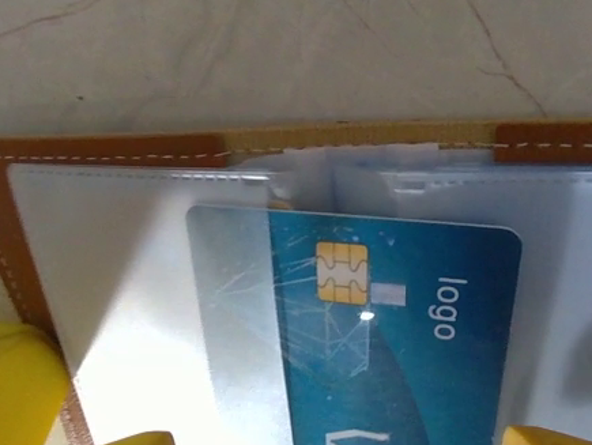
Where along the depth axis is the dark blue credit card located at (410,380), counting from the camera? 95 millimeters.
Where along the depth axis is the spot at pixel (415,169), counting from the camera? 83 millimeters.
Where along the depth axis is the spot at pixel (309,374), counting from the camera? 101 millimeters.
